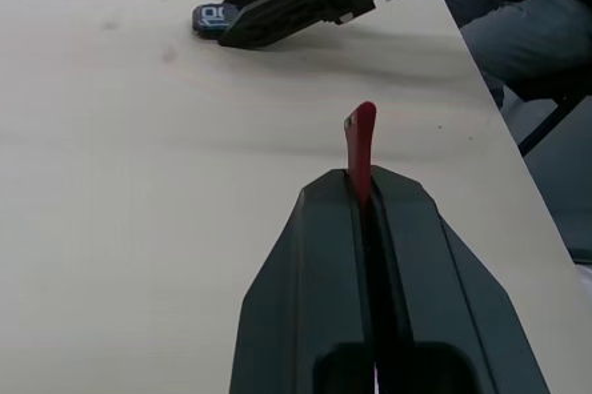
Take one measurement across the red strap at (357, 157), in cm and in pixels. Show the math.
True span ≈ 1.4 cm
Opposite edges: (355, 190), (361, 104)
Span in the image = √((361 − 355)² + (190 − 104)²) = 86 px
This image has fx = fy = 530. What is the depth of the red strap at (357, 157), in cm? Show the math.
Depth = focal length × true span ÷ span in the image = 530 × 1.4 ÷ 86 = 8.6 cm
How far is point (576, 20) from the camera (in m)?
0.956
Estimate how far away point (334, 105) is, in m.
0.287
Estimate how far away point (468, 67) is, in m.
0.342
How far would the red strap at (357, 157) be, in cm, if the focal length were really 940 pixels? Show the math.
Depth = focal length × true span ÷ span in the image = 940 × 1.4 ÷ 86 = 15.3 cm
